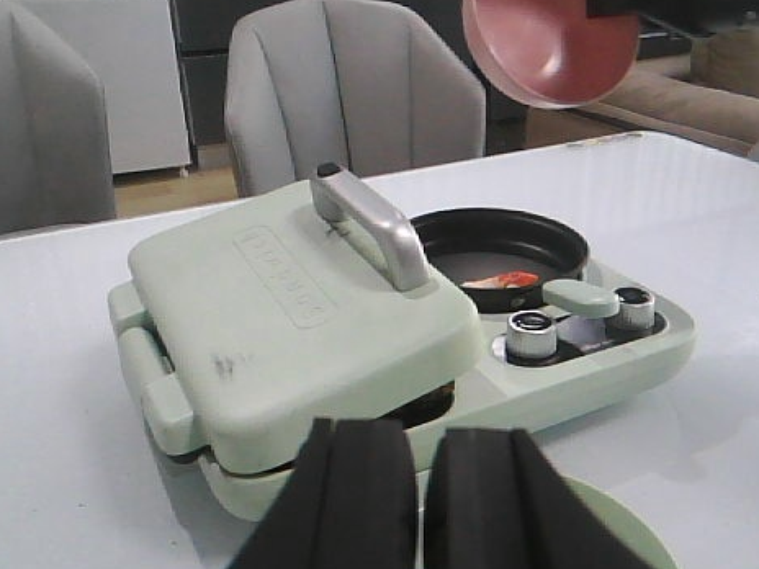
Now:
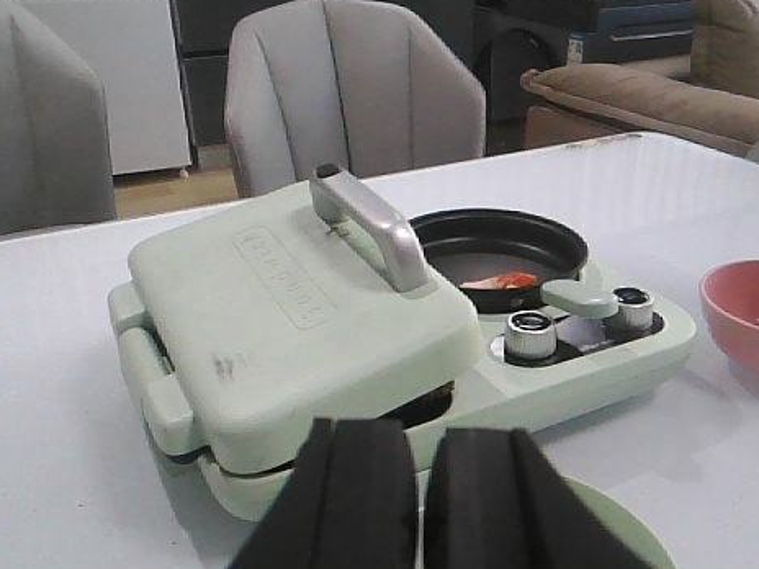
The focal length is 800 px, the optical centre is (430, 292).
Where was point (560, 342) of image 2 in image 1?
[561, 342]
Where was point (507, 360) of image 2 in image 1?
[508, 360]
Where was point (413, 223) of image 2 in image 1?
[413, 222]
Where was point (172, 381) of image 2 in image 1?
[172, 381]
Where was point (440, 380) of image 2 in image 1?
[441, 380]
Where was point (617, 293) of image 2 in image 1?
[618, 293]
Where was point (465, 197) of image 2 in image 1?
[465, 196]
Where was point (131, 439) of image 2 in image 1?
[131, 438]
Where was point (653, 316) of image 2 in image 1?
[655, 316]
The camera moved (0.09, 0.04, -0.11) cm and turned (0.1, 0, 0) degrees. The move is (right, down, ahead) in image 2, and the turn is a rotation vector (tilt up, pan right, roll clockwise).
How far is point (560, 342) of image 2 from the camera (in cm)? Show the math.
Same point in image 1: (561, 342)
Lens distortion: small
Corrected for the turn = (561, 342) rotated by (-0.1, 0, 0) degrees = (561, 343)
Shift in x = 561 − 560 = 1 px, too small to triangulate
Estimated depth ≈ 54.3 cm
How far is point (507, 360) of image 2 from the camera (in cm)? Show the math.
Same point in image 1: (508, 360)
Lens distortion: small
Corrected for the turn = (508, 360) rotated by (-0.1, 0, 0) degrees = (508, 361)
Shift in x = 508 − 507 = 1 px, too small to triangulate
Estimated depth ≈ 52.5 cm
